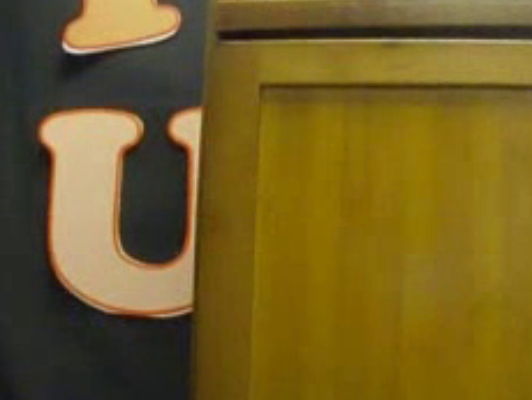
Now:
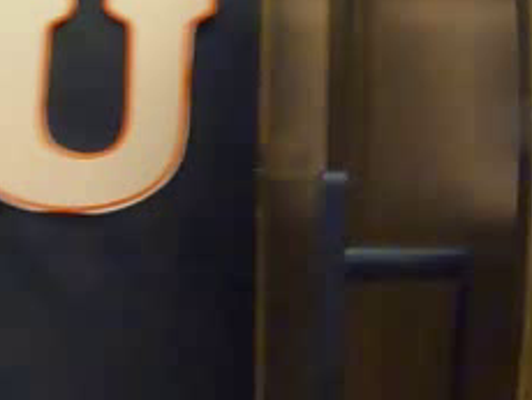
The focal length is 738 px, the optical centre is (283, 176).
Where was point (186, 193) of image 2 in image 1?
hidden
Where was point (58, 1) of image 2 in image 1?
[130, 128]
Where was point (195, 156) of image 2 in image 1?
hidden
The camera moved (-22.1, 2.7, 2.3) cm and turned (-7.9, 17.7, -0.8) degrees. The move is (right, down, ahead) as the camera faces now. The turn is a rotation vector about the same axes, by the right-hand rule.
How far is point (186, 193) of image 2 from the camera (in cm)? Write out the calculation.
Same point in image 1: hidden, so can't triangulate
Estimated depth ≈ 87.4 cm
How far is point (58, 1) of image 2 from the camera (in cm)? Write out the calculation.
Same point in image 1: (130, 128)
Lens distortion: too large to triangulate
Estimated depth ≈ 83.5 cm
